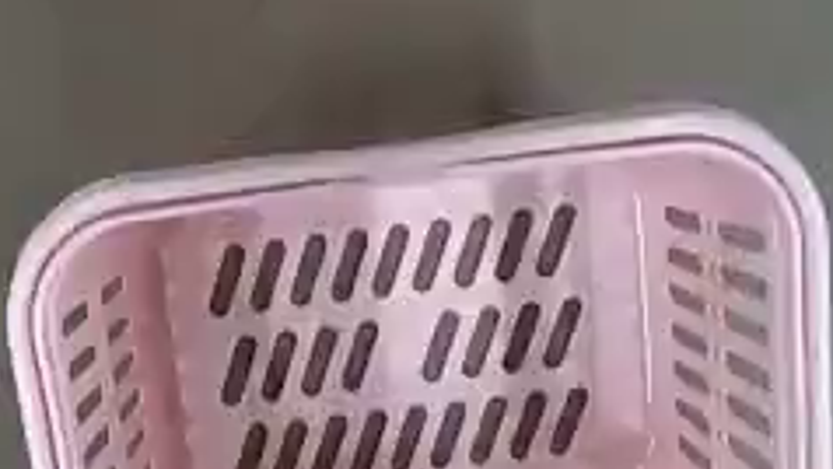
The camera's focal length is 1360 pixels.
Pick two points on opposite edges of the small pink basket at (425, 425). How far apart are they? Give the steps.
True size ~ 27.5 cm
Edge pixels: (34, 462), (828, 380)
Size in the image = sqrt((828 - 34)**2 + (462 - 380)**2) = 798 px
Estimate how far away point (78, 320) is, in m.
0.51
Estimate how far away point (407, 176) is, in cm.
45.6
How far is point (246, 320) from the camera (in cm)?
61.3
